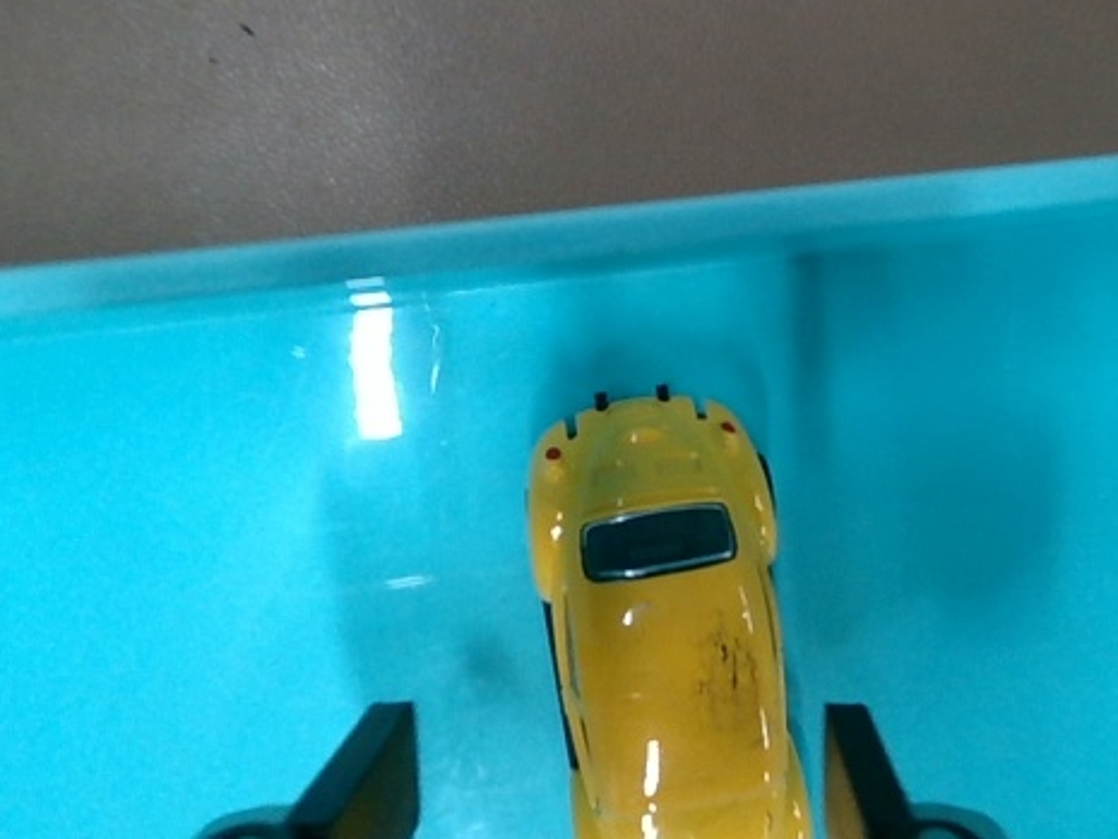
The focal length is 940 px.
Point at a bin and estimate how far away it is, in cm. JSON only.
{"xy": [193, 592], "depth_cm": 17.7}
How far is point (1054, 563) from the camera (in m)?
0.198
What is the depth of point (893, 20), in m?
0.176
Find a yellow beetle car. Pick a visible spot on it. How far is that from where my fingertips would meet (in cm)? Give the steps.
Where the fingertips would meet: pixel (619, 740), depth ~ 16.4 cm
Yellow beetle car: pixel (667, 662), depth ~ 14.4 cm
Forward = object depth - fingertip depth = 14.4 - 16.4 = -2.0 cm
Right of the fingertips ~ 0.9 cm
Down from the fingertips ~ -2.0 cm
Straight-line distance = sqrt(forward**2 + right**2 + down**2) = sqrt((-2.0)**2 + 0.9**2 + (-2.0)**2) = 3.0 cm
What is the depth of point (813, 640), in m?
0.194
